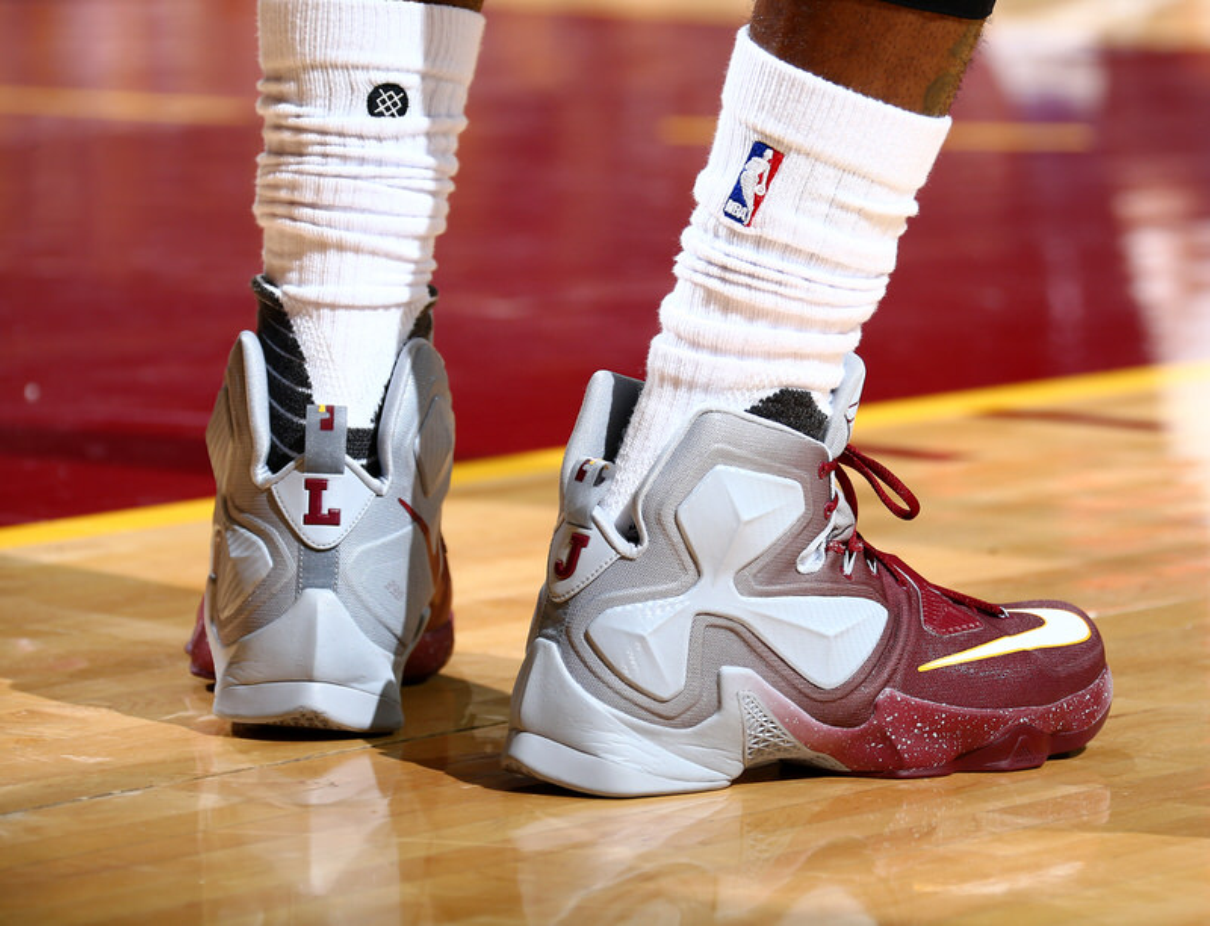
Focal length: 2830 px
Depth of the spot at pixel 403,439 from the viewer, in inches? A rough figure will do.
64 in

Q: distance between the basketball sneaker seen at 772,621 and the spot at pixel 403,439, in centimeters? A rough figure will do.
26 cm

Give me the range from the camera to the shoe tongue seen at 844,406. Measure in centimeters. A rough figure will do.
155 cm

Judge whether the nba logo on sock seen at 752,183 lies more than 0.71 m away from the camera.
Yes

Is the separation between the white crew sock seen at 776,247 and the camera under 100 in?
Yes

